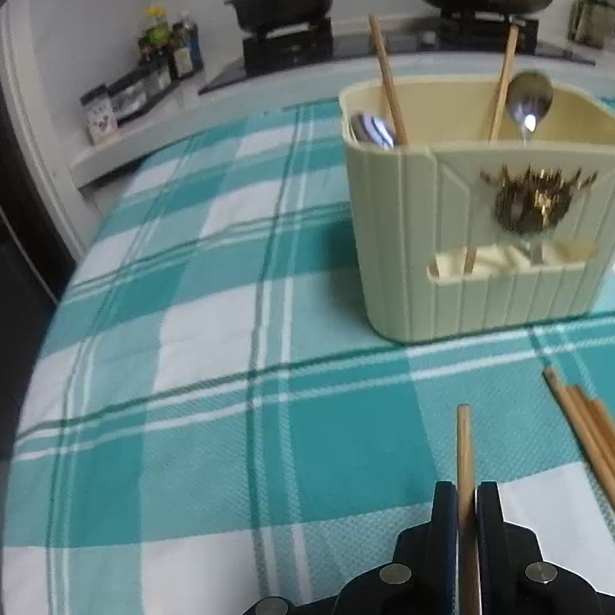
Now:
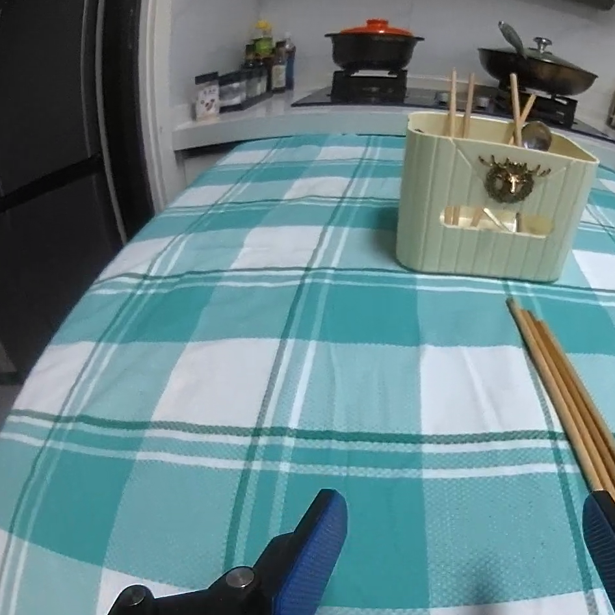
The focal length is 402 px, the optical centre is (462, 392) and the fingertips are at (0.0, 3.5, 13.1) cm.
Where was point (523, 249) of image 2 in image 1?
[553, 286]
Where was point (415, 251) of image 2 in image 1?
[397, 322]
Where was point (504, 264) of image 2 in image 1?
[527, 310]
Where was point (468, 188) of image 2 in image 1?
[467, 221]
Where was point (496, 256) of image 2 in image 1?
[516, 303]
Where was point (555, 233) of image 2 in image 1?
[599, 255]
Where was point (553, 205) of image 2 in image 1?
[598, 222]
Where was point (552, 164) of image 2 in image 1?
[598, 167]
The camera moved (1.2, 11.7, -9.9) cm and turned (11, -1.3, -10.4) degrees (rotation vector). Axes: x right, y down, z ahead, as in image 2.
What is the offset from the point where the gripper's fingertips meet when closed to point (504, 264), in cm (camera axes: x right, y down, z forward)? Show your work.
Same point in image 1: (527, 310)
Lens distortion: small
Corrected for the turn = (527, 310) rotated by (-11, 1.3, 10.4) degrees = (542, 401)
Parallax in y = 401 - 264 = 137 px
Pixels from centre = 401 - 392 = 9 px
Depth = (focal length * move down - pixels from centre * move ahead) / parallax = (402 * 11.7 - 9 * (-9.9)) / 137 = (4703.4 - (-89.1)) / 137 = 4792.5 / 137 = 35.0 cm
Right of the camera: about 3.8 cm
Down from the camera: about -11.5 cm
From the fingertips = (right, down, depth) - fingertips = (3.8, -11.5, 35.0) - (0.0, 3.5, 13.1) = (3.8, -15.0, 21.9) cm
Between the fingers? no
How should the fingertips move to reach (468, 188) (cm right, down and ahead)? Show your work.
Same point in image 1: (467, 221)
Lens distortion: too large to triangulate
Depth by eye: about 28.2 cm
Right of the camera: about 0.5 cm
Down from the camera: about -15.7 cm
From the fingertips = (right, down, depth) - fingertips = (0.5, -15.7, 28.2) - (0.0, 3.5, 13.1) = (0.5, -19.2, 15.1) cm
Between the fingers? no
